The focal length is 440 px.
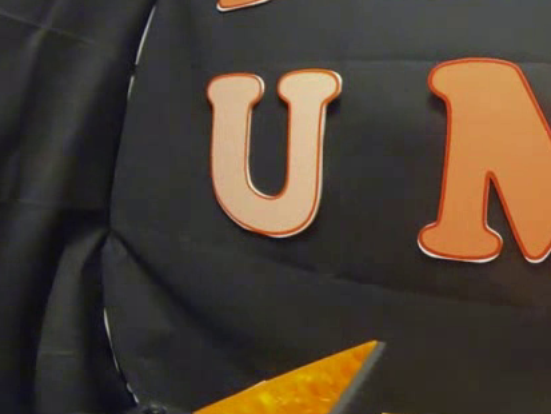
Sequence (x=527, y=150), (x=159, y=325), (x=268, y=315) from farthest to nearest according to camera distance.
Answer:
(x=159, y=325), (x=268, y=315), (x=527, y=150)

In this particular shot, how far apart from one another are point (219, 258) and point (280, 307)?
0.564 feet

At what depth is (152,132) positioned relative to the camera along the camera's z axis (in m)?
0.976

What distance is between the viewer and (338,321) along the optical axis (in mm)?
728

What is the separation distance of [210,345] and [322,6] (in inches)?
33.78

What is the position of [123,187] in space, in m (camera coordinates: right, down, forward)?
(-0.408, -0.039, 1.065)

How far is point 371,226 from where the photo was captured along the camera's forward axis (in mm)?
645

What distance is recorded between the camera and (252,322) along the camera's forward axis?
0.869m

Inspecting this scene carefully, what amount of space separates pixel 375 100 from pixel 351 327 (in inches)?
16.96

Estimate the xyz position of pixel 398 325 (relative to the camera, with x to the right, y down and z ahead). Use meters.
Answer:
(0.183, 0.221, 0.657)

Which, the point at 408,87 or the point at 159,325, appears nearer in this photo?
the point at 408,87

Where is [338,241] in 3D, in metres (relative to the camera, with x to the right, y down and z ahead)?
(0.100, 0.062, 0.689)

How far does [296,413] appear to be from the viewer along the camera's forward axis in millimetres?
116

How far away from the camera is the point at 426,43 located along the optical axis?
551 mm

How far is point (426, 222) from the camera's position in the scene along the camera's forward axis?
587 mm

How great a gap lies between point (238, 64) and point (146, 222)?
1.582 feet

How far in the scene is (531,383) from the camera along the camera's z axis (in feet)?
1.784

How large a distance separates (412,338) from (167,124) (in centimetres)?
70.1

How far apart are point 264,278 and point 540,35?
665mm

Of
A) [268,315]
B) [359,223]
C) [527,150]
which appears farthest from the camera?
[268,315]

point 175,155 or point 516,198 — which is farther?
point 175,155

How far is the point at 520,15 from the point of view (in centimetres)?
45.7

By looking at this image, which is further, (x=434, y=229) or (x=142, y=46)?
(x=142, y=46)
